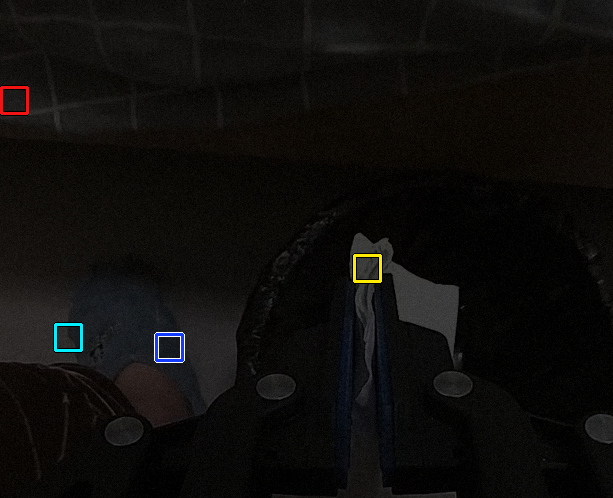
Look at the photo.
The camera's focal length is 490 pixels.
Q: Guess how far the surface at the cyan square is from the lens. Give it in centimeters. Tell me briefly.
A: Depth: 51.3 cm.
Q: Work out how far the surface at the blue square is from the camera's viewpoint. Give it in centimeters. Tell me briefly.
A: It's about 48.0 cm away.
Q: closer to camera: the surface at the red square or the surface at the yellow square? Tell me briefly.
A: It looks like the surface at the yellow square is nearer.
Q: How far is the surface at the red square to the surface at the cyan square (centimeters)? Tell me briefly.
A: roughly 35.3 cm
